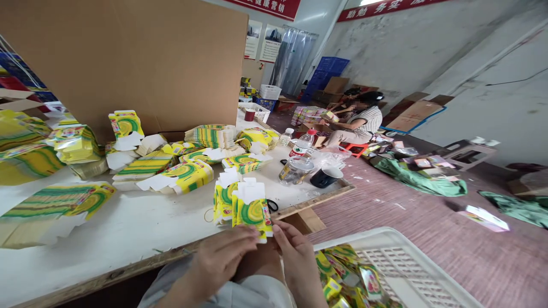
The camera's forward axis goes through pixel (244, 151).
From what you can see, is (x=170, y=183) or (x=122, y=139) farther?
(x=122, y=139)

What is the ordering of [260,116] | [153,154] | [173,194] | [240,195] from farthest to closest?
1. [260,116]
2. [153,154]
3. [173,194]
4. [240,195]

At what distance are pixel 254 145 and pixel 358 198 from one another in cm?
142.8

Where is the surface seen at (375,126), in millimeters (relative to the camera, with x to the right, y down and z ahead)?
(1533, -396, 1559)

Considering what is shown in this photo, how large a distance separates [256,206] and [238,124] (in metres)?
0.852

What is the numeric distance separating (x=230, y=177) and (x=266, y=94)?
293.5 centimetres

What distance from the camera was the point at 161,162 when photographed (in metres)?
0.460

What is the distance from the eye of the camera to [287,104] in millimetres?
3445

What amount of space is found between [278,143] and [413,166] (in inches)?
86.16

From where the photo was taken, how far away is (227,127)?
0.558 metres

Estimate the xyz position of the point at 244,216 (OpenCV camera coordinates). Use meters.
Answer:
(-0.001, 0.186, 0.287)

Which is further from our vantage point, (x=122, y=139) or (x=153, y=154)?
(x=153, y=154)

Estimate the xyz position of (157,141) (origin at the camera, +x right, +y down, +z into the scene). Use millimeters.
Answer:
(-336, -53, 515)

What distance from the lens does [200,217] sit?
0.380 meters

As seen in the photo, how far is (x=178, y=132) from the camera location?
2.070 ft

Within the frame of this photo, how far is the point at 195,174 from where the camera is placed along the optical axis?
1.360 feet

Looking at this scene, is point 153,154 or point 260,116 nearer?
point 153,154

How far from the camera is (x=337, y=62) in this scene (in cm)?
368.7

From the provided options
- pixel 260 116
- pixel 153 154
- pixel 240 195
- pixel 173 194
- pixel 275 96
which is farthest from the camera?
pixel 275 96

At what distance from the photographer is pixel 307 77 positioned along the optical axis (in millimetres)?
4973

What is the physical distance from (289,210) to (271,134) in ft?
1.623

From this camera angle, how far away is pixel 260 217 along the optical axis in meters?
0.286

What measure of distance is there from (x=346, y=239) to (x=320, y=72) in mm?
5092
